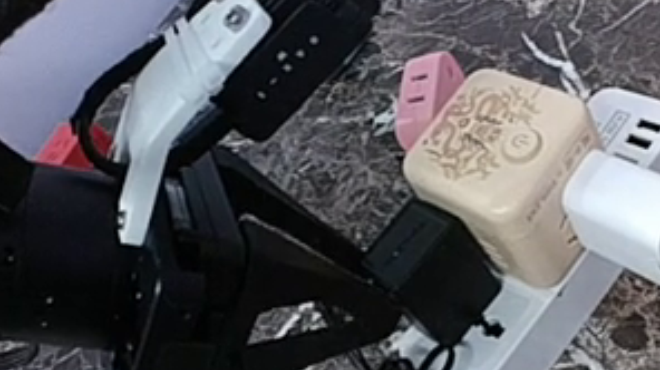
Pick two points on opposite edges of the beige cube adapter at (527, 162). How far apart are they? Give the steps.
Actual span ~ 6.0 cm
Edge pixels: (472, 231), (578, 99)
Apparent span = sqrt((578 - 472)**2 + (231 - 99)**2) = 169 px
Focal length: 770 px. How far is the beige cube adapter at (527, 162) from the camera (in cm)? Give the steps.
Distance = focal length * actual span / apparent span = 770 * 6.0 / 169 = 27.3 cm
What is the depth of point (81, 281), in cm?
20.7
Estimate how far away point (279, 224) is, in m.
0.27
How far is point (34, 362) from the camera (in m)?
0.52
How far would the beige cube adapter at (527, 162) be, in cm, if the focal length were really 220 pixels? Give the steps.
Distance = focal length * actual span / apparent span = 220 * 6.0 / 169 = 7.8 cm
